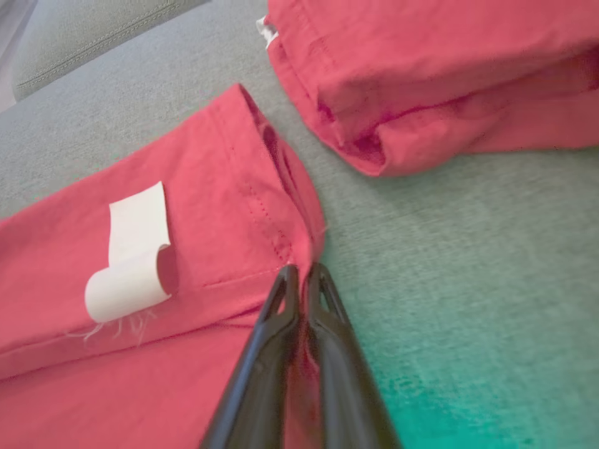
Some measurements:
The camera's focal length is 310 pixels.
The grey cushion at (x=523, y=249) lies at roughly 9.7 centimetres from the camera.
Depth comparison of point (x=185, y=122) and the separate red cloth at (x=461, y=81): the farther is point (x=185, y=122).
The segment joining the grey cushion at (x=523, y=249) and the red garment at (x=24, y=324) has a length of 19.0 centimetres.
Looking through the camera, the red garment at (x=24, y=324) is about 12.0 centimetres away.
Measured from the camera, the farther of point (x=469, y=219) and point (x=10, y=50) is point (x=10, y=50).
